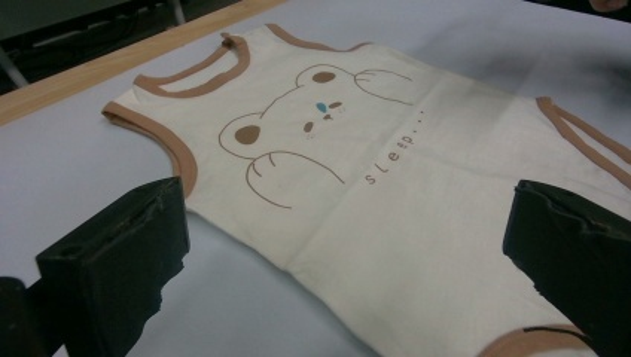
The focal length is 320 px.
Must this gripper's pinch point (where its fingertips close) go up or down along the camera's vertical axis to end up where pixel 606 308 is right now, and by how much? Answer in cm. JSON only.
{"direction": "down", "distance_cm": 1.8}

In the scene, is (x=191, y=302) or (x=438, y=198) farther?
(x=438, y=198)

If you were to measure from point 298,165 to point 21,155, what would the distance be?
0.220 metres

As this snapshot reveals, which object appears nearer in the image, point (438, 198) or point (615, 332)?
point (615, 332)

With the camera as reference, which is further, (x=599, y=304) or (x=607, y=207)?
(x=607, y=207)

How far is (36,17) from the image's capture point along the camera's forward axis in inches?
52.16

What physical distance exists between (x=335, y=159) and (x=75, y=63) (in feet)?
6.255

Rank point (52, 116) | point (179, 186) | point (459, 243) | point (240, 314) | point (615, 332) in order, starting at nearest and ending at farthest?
point (615, 332), point (179, 186), point (240, 314), point (459, 243), point (52, 116)

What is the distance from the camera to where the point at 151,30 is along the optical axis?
6.077 feet

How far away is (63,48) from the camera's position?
1700 mm

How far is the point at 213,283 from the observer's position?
0.604 feet

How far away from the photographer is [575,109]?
0.297 meters

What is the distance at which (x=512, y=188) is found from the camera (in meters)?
0.230

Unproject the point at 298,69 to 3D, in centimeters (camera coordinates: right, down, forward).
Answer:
(-1.8, -11.6, 34.0)

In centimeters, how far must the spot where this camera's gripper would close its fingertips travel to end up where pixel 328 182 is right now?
12.1

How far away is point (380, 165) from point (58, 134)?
0.883 feet

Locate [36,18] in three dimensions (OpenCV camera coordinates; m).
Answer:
(-1.152, -0.662, 1.326)

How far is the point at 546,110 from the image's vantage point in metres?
0.291

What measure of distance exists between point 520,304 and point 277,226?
0.145m

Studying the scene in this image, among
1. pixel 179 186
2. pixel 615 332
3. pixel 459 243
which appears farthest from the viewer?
pixel 459 243

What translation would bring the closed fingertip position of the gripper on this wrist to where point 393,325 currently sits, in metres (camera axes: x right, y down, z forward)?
(0.031, 0.069, 0.055)

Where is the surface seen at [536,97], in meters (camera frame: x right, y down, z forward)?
(0.213, -0.079, 0.309)

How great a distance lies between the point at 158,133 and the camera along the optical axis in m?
0.267

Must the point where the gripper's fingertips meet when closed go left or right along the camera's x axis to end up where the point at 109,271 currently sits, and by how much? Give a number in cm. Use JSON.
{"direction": "left", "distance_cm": 4.8}

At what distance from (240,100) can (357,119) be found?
11.1 cm

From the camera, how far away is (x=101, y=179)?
0.778 feet

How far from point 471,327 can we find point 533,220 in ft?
0.380
